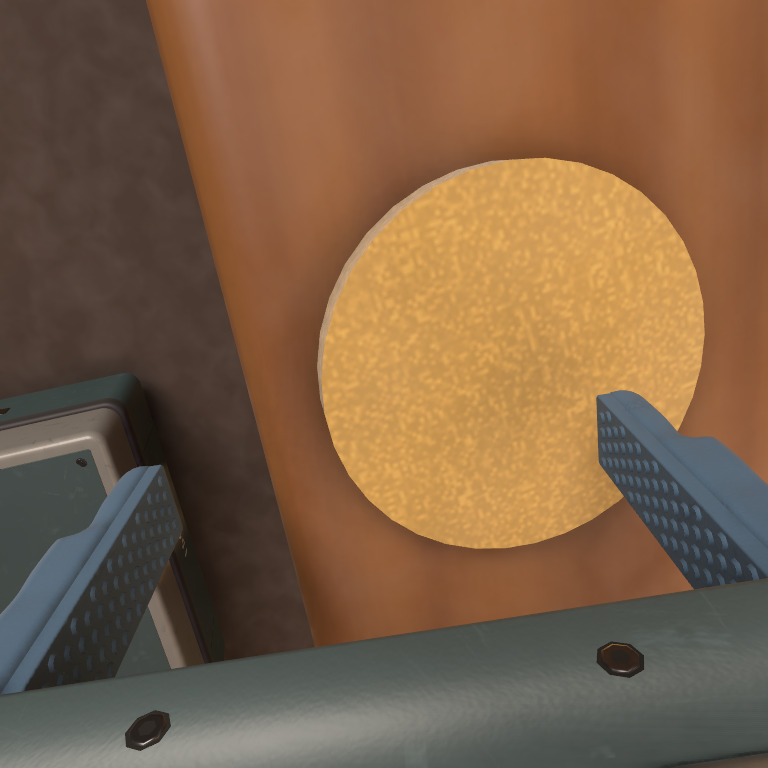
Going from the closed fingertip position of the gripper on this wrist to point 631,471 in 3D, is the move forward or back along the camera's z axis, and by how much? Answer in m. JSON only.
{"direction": "back", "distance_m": 0.023}

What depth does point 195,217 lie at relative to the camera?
87.8cm

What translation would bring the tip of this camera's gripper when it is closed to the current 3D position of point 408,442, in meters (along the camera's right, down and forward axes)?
(0.007, -0.004, 0.011)

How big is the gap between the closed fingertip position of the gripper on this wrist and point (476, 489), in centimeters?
3.5

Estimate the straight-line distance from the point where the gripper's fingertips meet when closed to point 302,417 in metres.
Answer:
0.030

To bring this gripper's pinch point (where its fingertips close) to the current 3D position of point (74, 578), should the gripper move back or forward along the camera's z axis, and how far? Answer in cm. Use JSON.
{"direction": "back", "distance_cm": 4.5}

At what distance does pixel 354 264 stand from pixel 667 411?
0.104 metres

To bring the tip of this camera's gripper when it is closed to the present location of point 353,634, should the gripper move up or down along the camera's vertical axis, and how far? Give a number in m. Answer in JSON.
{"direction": "down", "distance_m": 0.061}

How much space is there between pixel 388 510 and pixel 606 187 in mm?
105

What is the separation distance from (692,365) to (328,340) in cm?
10.8

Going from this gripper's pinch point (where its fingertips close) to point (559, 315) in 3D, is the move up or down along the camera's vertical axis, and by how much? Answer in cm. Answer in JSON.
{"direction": "up", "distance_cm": 3.9}

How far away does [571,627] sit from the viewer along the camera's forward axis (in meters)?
0.071

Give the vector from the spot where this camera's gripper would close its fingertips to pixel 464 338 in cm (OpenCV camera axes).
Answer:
(2.2, -3.3, 0.4)

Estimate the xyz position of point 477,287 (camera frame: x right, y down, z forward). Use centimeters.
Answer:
(2.4, -2.5, 16.3)

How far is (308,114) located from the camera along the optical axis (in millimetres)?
153

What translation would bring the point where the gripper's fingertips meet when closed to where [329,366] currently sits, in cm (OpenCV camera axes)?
(-1.4, -2.5, -0.1)

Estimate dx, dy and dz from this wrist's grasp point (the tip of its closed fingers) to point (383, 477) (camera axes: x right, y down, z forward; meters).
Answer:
(0.000, 0.006, 0.013)

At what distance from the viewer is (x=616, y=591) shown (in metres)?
0.221

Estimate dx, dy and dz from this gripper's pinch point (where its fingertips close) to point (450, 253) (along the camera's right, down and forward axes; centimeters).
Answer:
(1.7, -5.4, -0.4)

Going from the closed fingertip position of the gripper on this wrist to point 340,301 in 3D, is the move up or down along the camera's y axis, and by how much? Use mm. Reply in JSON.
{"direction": "up", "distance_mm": 41}
